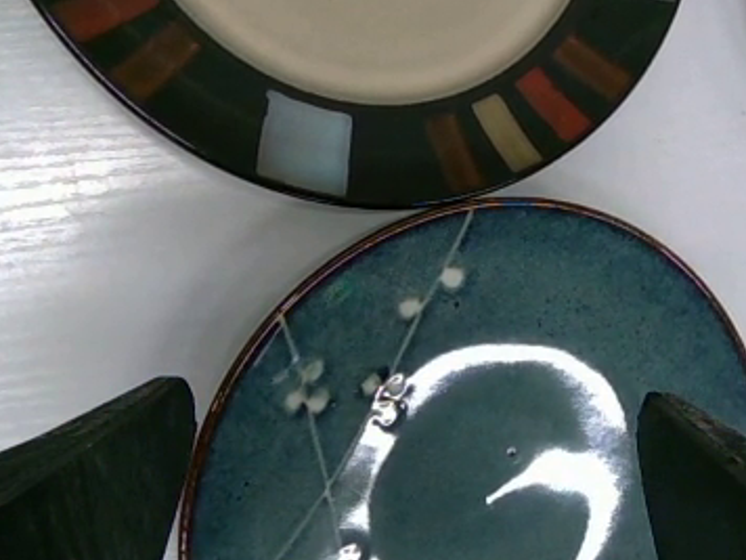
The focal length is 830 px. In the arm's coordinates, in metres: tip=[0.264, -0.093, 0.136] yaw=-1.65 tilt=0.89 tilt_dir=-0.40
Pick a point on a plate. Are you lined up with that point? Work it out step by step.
Plate: pixel (376, 3)
Going straight down, the gripper lands at: (299, 346)
Error right in the image ≈ 0.026 m
Error up in the image ≈ 0.106 m
Image right, in the arm's axes = (cos(yaw), sin(yaw)) = (cos(-1.65), sin(-1.65)) = (-0.079, -0.997)
Image up, in the arm's axes = (-sin(yaw), cos(yaw)) = (0.997, -0.079)
Move = error right × image right + error up × image up = 0.026 × (-0.079, -0.997) + 0.106 × (0.997, -0.079) = (0.104, -0.034) m
New position = tip + move = (0.264, -0.093) + (0.104, -0.034) = (0.368, -0.127) m
Distance to move = √(0.104² + (-0.034)²) = 0.109 m
Lined up (within 0.02 m)? 0.109 ≥ 0.02, so no
